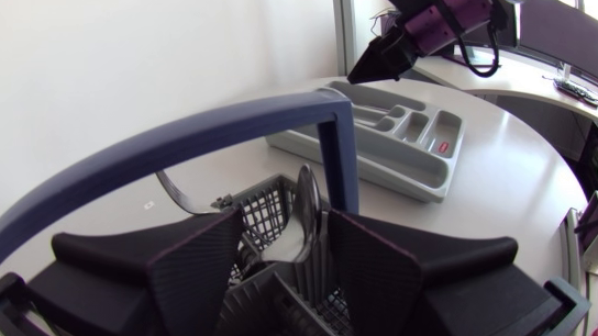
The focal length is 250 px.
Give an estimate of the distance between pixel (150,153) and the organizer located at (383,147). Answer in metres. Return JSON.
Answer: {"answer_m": 0.383}
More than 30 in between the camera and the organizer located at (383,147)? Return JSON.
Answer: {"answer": false}
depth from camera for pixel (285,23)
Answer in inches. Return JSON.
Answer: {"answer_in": 33.1}
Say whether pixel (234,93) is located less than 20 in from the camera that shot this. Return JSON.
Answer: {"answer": false}
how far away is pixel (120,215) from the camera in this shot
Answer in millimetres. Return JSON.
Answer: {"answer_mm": 348}
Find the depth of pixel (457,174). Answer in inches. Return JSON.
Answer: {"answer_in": 14.0}
